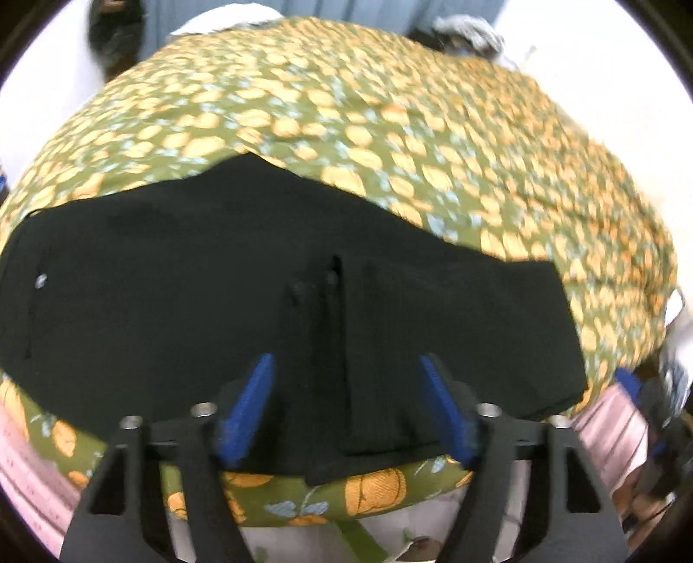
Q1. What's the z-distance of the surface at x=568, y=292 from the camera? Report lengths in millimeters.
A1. 293 mm

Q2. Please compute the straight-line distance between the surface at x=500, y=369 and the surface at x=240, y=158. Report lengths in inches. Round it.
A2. 11 in

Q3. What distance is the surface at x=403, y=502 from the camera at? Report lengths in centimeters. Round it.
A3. 14 cm

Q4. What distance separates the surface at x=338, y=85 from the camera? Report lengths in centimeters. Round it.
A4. 40 cm

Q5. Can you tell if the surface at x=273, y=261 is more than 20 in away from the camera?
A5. Nope

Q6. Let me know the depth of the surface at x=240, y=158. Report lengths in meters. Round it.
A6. 0.21 m

